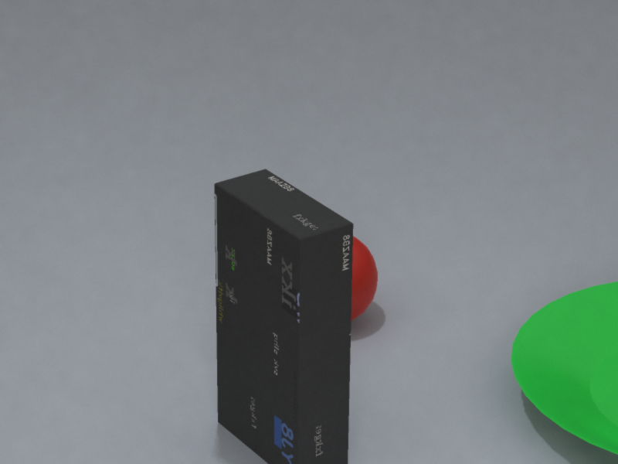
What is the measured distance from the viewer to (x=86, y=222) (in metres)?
1.450

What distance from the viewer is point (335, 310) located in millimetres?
1090

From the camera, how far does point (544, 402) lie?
46.47 inches

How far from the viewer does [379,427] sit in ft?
3.908

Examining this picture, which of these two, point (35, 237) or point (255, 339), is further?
point (35, 237)

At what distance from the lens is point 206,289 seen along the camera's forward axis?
135.4 centimetres

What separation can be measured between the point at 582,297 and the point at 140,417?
12.79 inches

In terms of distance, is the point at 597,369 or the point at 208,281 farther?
the point at 208,281

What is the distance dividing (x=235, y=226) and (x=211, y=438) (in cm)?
15.1

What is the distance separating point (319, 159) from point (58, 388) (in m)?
0.407

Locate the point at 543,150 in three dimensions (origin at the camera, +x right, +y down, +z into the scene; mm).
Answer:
(199, -69, 1581)

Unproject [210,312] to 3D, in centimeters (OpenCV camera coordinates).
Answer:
(-7.0, 5.7, 132.3)

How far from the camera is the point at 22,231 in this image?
143.5cm

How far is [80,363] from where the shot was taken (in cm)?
125.9

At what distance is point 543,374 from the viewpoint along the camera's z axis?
1.221m

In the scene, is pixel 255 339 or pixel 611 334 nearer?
pixel 255 339

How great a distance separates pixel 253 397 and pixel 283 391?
38 mm
